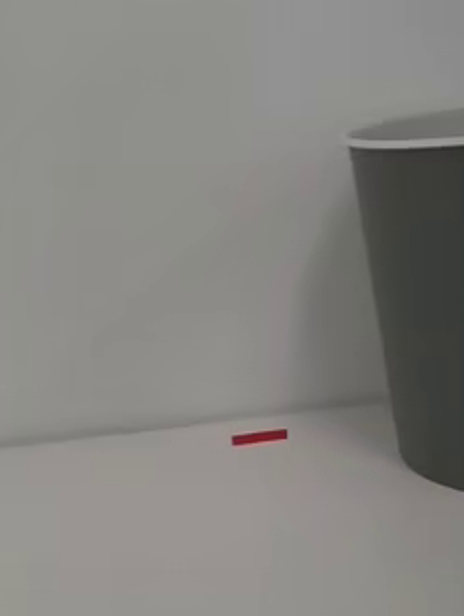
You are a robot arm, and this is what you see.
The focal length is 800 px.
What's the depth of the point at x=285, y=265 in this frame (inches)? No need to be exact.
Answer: 26
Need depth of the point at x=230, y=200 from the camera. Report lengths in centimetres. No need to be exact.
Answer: 64
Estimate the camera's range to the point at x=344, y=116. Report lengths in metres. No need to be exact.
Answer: 0.62
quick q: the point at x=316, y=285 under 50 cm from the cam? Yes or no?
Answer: No.
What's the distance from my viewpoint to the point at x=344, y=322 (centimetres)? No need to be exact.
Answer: 67
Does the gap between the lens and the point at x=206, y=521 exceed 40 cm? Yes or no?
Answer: Yes.
